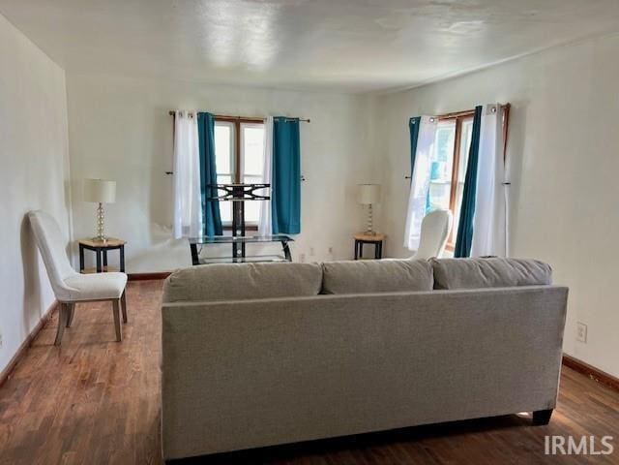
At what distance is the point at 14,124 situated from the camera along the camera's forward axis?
11.1ft

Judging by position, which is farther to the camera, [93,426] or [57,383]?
[57,383]

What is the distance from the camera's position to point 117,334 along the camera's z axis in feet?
12.4

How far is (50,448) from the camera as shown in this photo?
2350 mm

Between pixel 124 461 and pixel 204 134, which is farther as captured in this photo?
pixel 204 134

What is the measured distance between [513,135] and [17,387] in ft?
13.5

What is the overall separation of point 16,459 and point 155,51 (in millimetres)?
3174

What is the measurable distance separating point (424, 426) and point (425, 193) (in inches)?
126

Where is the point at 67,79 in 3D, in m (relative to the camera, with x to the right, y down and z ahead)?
(-2.66, -1.67, 5.27)

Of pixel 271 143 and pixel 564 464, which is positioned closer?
pixel 564 464

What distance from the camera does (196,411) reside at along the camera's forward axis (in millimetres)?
2113

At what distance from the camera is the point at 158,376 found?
3.19 metres

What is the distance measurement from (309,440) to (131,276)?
4.09 metres

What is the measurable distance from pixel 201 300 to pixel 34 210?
2.45 m

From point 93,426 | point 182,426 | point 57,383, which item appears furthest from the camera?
point 57,383

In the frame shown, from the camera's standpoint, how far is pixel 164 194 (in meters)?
5.79

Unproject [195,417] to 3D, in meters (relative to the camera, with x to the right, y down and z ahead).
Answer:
(-0.50, 0.81, 2.12)

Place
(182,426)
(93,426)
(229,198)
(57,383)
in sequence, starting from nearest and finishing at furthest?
(182,426)
(93,426)
(57,383)
(229,198)

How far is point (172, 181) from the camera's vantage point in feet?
18.8

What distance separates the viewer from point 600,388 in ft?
10.3

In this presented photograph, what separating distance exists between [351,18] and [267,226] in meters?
3.40

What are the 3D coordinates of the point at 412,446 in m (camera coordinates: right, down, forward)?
(0.52, 1.08, 2.44)

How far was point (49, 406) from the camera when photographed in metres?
2.76
